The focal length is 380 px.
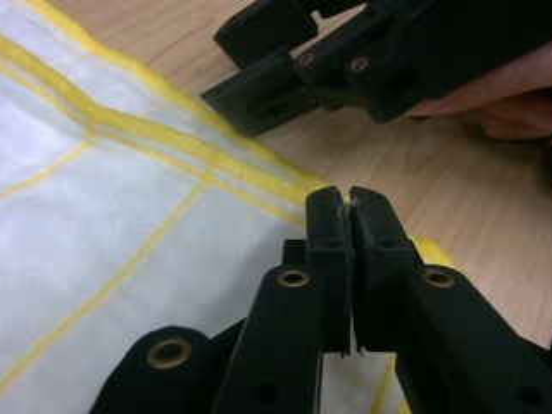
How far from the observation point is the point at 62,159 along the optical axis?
0.145 meters

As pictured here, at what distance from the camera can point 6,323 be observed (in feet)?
0.376

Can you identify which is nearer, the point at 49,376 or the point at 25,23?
the point at 49,376

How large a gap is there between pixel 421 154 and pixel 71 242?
0.145 meters

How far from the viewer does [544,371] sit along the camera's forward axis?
0.046 meters

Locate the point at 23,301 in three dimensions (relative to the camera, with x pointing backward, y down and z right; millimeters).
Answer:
(-118, 28, -75)

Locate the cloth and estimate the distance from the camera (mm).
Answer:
[73, 173], 142 mm

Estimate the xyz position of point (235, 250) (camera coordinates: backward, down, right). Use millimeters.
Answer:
(-133, 15, -14)

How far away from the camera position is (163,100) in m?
0.167

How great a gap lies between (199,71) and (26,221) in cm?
9.6

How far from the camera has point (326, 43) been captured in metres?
0.113

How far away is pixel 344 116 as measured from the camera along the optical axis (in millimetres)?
176

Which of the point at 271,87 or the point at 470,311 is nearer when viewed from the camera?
the point at 470,311

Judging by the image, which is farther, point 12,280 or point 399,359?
point 12,280

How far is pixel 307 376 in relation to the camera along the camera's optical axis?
4.9 cm

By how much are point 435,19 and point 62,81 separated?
0.147m

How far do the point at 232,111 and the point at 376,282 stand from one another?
0.295 feet

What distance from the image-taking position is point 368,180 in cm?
15.8
